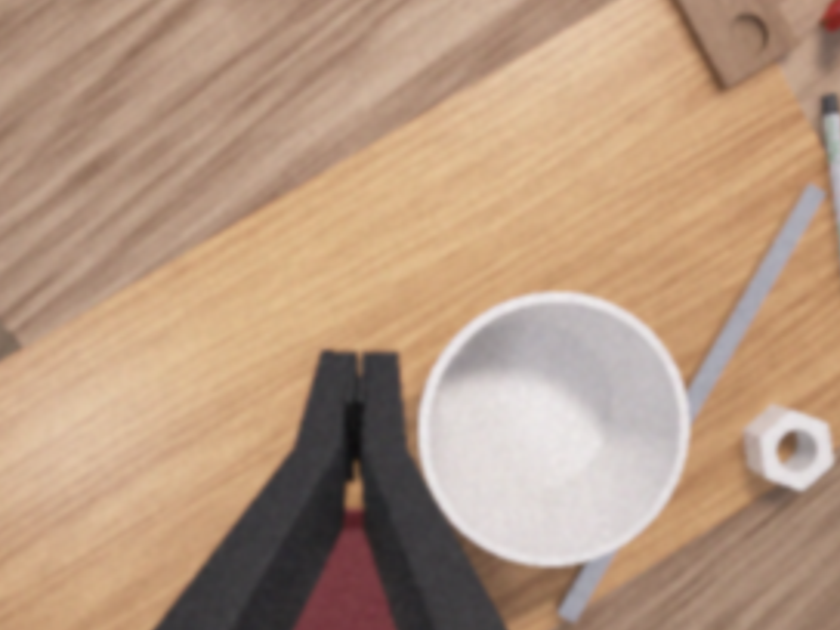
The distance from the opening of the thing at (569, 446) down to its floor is 63mm.
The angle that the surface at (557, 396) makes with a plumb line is 90°.
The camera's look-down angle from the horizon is 84°.
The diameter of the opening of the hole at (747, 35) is 24mm.
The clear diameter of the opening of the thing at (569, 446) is 122mm.
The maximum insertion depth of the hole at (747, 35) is 6mm.
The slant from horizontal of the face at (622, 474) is 76°.
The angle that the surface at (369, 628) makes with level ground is 0°.
